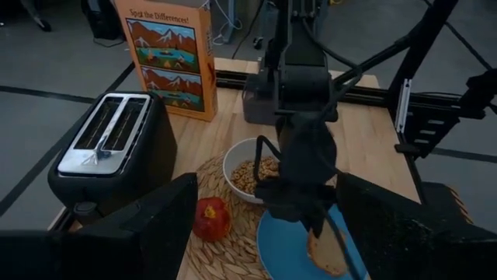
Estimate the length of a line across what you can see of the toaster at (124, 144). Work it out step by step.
Actual span ≈ 24.0 cm
Opposite edges: (49, 185), (169, 120)
Span in pixels = √((169 − 49)² + (185 − 120)²) = 136 px
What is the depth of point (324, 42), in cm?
290.9
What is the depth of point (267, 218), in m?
0.495
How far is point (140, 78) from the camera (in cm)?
66.6
